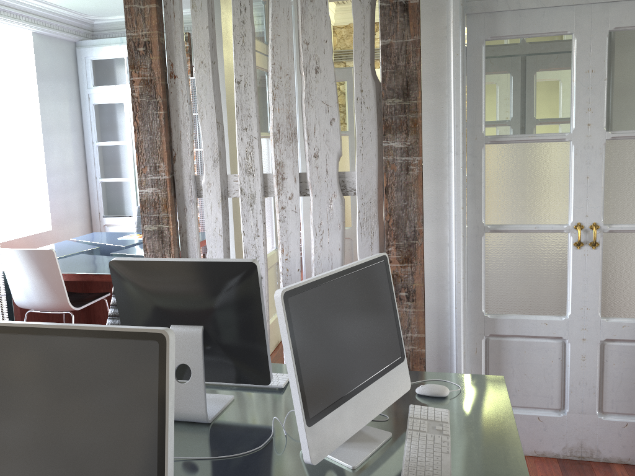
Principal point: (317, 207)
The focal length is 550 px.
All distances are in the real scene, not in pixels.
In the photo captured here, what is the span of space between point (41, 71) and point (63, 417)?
224 inches

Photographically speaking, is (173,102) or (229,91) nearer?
(173,102)

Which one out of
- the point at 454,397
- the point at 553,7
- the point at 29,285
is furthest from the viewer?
the point at 29,285

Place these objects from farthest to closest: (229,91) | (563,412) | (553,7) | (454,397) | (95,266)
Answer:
(95,266) → (229,91) → (563,412) → (553,7) → (454,397)

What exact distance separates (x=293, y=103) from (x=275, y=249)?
5.75 ft

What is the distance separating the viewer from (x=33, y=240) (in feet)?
18.8

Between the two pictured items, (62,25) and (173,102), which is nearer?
(173,102)

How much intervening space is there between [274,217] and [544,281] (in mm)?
2163

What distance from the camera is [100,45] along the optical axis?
249 inches

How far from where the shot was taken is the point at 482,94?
2480 mm

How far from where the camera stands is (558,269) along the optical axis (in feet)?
8.28

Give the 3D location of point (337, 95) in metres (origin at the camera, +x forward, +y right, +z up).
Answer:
(2.63, 0.09, 0.53)

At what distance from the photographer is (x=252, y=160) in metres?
2.76

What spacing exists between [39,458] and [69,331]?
0.84ft

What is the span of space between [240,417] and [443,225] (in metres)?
1.33

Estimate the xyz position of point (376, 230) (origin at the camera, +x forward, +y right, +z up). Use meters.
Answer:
(2.67, 0.29, -0.11)

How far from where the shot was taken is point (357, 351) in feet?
4.79

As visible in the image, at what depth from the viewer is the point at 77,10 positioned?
579cm

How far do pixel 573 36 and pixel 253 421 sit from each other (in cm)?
203

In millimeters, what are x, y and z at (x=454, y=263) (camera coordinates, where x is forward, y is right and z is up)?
(2540, 635, -261)

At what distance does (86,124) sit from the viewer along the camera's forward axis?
6476mm

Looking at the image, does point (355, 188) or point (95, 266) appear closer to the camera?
point (355, 188)

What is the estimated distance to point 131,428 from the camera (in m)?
1.03
